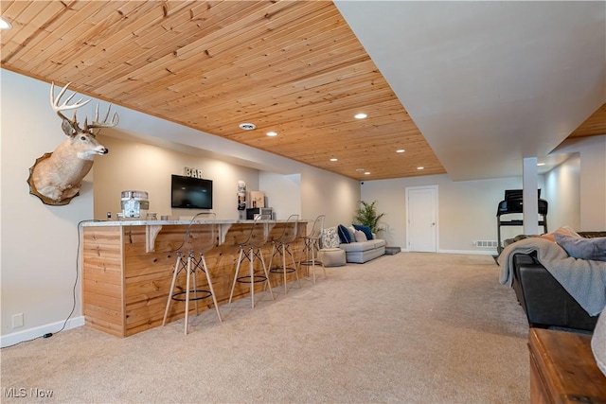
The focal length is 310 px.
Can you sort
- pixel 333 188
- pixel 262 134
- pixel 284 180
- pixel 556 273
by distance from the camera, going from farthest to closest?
pixel 333 188
pixel 284 180
pixel 262 134
pixel 556 273

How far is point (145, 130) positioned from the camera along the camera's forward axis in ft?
11.9

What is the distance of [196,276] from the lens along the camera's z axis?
3.35 meters

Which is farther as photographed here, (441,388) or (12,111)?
(12,111)

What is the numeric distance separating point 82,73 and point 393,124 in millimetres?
3400

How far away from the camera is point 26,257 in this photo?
2.63 metres

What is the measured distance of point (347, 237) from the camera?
7215mm

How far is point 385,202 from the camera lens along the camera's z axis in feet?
30.7

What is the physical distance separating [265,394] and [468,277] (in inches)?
171

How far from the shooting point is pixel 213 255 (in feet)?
11.6

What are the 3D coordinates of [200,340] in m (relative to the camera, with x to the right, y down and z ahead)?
(-0.84, 1.13, 2.51)

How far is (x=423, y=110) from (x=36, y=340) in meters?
4.05

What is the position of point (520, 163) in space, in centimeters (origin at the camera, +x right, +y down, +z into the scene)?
(413, -74, 586)

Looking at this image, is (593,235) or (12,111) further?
(593,235)

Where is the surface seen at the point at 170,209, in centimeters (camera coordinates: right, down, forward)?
(-206, 12, 480)

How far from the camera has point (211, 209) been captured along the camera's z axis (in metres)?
5.51

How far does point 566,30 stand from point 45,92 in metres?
4.01

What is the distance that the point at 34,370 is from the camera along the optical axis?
6.75ft

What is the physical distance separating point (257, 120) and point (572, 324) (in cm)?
361

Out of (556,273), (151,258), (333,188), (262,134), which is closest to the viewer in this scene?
(556,273)

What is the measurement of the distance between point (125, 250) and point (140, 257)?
0.16 m

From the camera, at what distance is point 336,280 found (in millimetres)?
4953

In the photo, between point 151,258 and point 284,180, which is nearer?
point 151,258
